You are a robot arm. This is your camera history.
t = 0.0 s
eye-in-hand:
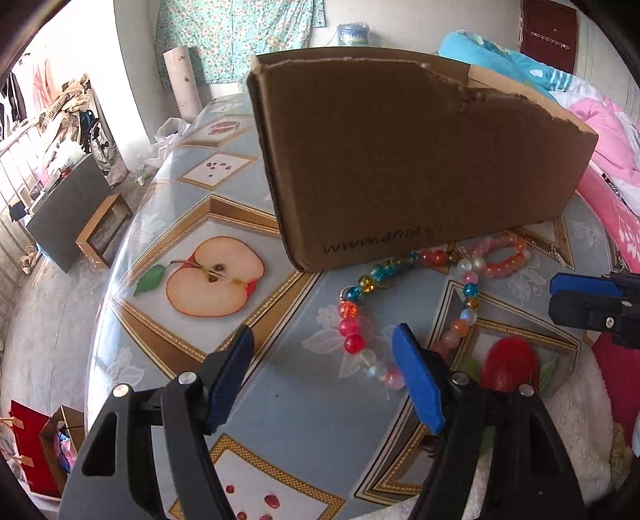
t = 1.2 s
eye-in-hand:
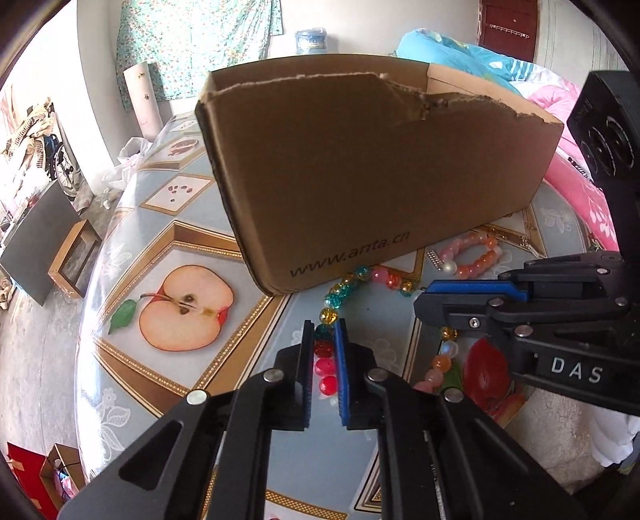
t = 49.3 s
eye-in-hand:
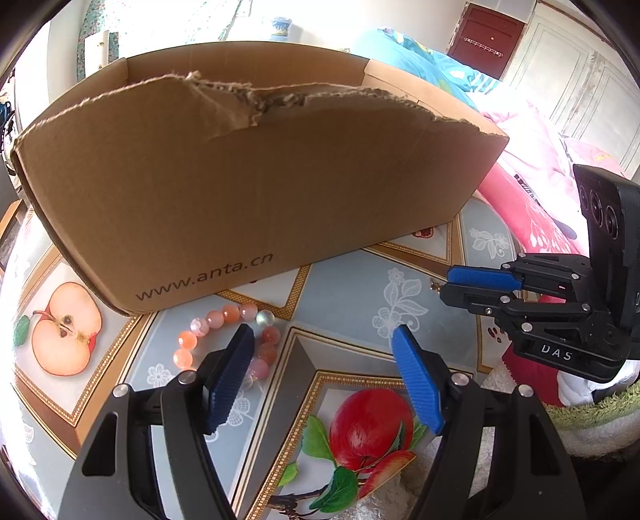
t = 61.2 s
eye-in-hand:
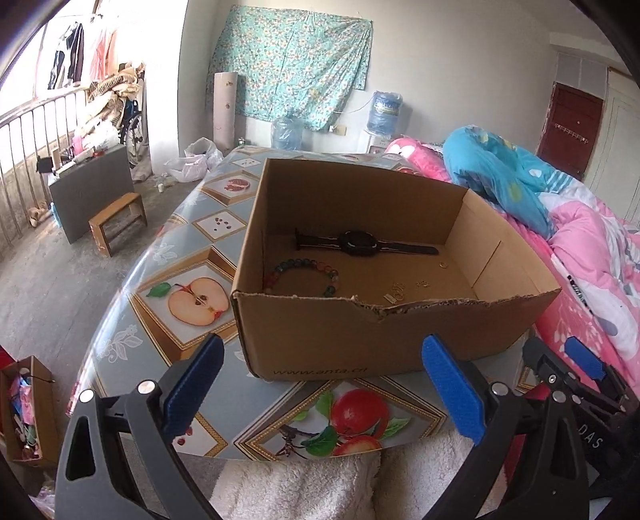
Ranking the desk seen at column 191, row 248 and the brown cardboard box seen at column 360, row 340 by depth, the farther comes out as the desk.
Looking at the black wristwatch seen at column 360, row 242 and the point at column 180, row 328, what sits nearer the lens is the point at column 180, row 328.
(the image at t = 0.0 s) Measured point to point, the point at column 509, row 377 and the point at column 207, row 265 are 0.204 m apart.
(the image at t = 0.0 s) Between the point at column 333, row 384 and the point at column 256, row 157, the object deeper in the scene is the point at column 256, row 157.
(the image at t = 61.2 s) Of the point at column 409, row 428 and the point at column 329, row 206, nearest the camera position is the point at column 409, row 428.
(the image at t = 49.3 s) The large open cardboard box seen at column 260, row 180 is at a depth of 0.083 m.
